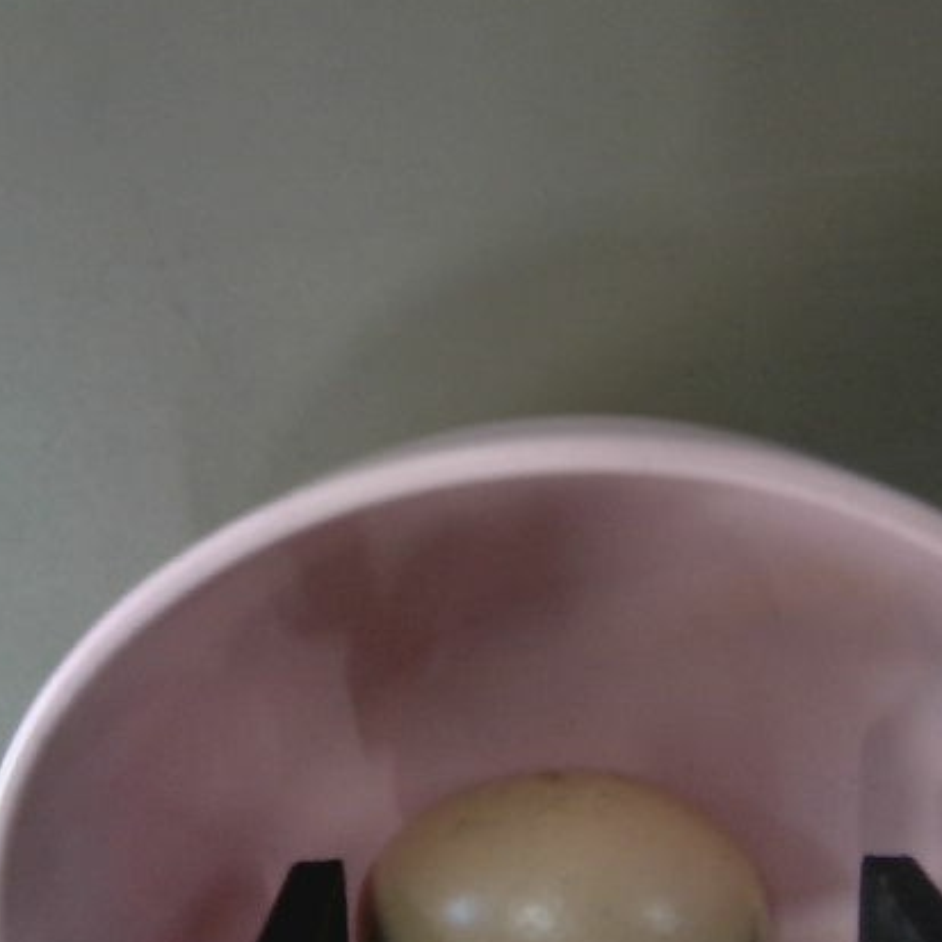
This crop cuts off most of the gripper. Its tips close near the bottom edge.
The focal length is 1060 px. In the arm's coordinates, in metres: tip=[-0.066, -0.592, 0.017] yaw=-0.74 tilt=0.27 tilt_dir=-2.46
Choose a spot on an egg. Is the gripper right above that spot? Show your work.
Egg: pixel (569, 913)
Where the gripper would land: (598, 902)
Offset right in the image: about -0.005 m
Offset up in the image: about 0.014 m
Image right, in the arm's axes = (cos(yaw), sin(yaw)) = (cos(-0.74), sin(-0.74)) = (0.738, -0.674)
Image up, in the arm's axes = (-sin(yaw), cos(yaw)) = (0.674, 0.738)
Move = offset right * image right + offset up * image up = -0.005 * (0.738, -0.674) + 0.014 * (0.674, 0.738) = (0.006, 0.014) m
Goal = tip + move = (-0.066, -0.592) + (0.006, 0.014) = (-0.060, -0.578) m
Distance to move = sqrt(0.006^2 + 0.014^2) = 0.015 m
Lined up (within 0.02 m)? 0.015 < 0.02, so yes
